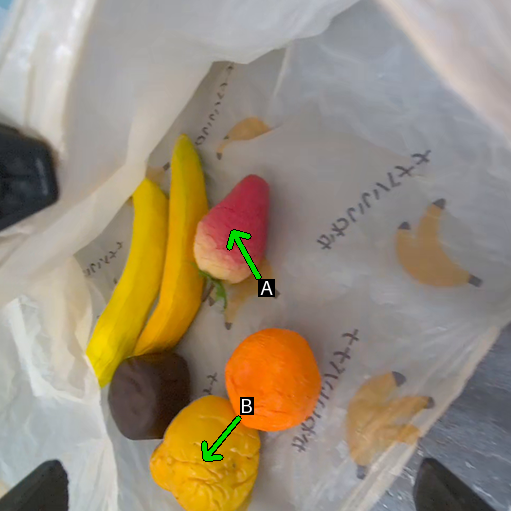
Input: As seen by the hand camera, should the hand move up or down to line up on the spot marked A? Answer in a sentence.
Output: In the wrist camera frame, the gripper points at the spot marked A by going up.
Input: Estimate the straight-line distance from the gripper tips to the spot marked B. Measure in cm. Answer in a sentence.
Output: Distance from the claw tips to the spot marked B is estimated at 12 centimetres.
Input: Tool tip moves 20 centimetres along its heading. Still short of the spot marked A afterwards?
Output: No.
